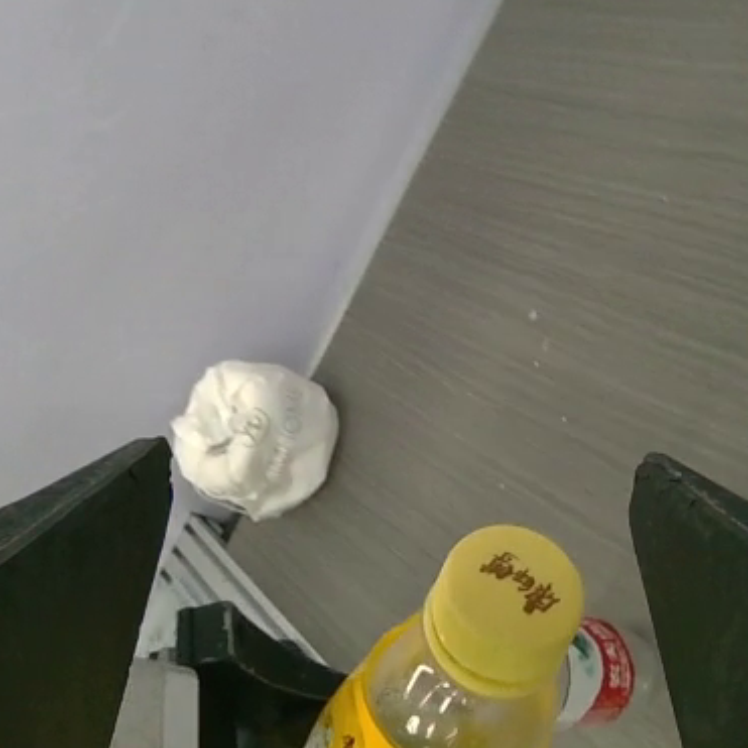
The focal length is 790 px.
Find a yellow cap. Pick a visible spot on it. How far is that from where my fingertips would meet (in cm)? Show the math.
Where the fingertips would meet: at (395, 467), depth ≈ 14.9 cm
Yellow cap: at (503, 603), depth ≈ 15.8 cm
Ahead = object depth − fingertip depth = 15.8 − 14.9 = 0.9 cm
Right of the fingertips ≈ 2.1 cm
Down from the fingertips ≈ 2.8 cm
Distance = √(ahead² + right² + down²) = √(0.9² + 2.1² + 2.8²) = 3.6 cm
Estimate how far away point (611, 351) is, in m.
0.60
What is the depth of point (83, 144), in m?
0.66
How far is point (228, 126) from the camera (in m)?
0.74
